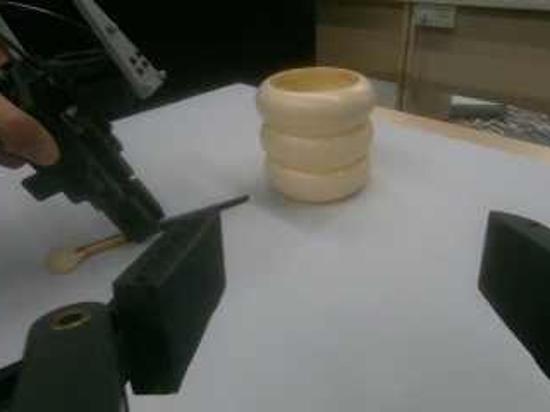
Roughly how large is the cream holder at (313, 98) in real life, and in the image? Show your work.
True span ~ 9.6 cm
Opposite edges: (260, 134), (372, 134)
Span in the image = 372 - 260 = 112 px
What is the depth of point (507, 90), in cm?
150.3
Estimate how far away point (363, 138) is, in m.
0.32
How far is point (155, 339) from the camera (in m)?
0.07
